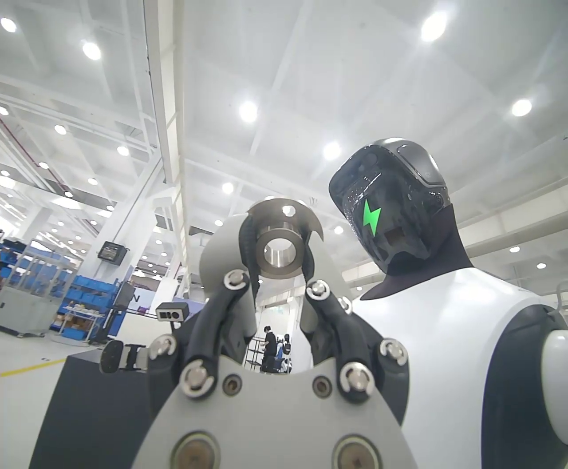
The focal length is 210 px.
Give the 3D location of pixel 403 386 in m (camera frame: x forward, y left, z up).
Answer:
(0.063, -0.039, -0.046)

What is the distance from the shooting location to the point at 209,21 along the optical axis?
126.89 inches

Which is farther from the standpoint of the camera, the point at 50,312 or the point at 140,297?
the point at 140,297

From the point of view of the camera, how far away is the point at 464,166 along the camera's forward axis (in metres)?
4.707

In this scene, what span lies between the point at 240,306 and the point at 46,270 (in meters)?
6.932

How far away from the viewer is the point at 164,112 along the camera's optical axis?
4145 mm

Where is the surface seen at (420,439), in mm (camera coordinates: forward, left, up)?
(154, -115, -162)

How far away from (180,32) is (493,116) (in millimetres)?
5981

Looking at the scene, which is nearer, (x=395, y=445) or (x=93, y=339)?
(x=395, y=445)

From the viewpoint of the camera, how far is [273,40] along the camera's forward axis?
3365 mm

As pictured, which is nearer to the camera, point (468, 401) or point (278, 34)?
point (468, 401)

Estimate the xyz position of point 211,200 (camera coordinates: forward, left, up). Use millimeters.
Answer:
(7252, 2226, 1249)

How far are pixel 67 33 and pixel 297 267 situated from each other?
6.238 m

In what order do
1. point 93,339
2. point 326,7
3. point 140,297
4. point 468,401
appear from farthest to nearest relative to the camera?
point 140,297 → point 93,339 → point 326,7 → point 468,401

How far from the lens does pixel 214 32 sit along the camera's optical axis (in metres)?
3.345

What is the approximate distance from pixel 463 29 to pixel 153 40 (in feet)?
15.834

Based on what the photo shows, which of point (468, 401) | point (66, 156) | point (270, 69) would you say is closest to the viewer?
point (468, 401)

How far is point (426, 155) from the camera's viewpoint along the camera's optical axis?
0.345 meters

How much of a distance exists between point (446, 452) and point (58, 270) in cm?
702.5

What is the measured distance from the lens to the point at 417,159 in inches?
12.89

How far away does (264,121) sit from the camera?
463.3 cm

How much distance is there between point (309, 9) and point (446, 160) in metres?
4.178

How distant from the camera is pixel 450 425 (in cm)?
14.7
